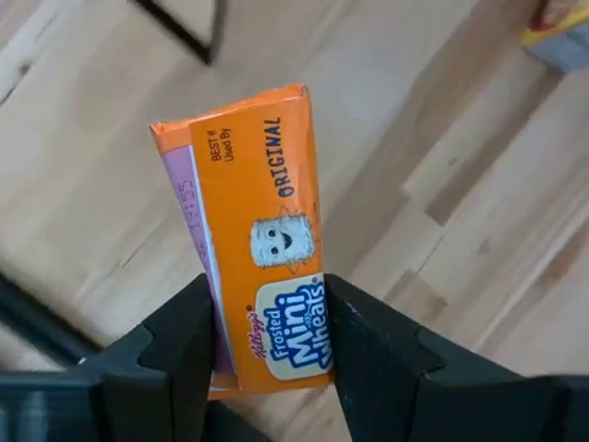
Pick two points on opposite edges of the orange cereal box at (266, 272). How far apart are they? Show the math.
Real span: about 6.5 cm
Edge pixels: (229, 106), (292, 386)
Span in the image = sqrt((292 - 229)^2 + (386 - 106)^2) = 287 px
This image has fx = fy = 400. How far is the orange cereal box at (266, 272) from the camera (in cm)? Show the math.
Depth = focal length * real span / span in the image = 400 * 6.5 / 287 = 9.1 cm
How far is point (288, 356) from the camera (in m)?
0.090
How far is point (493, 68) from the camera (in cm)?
28.8
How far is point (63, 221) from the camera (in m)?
0.268
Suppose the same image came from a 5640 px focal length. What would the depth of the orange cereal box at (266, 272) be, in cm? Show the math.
Depth = focal length * real span / span in the image = 5640 * 6.5 / 287 = 127.7 cm
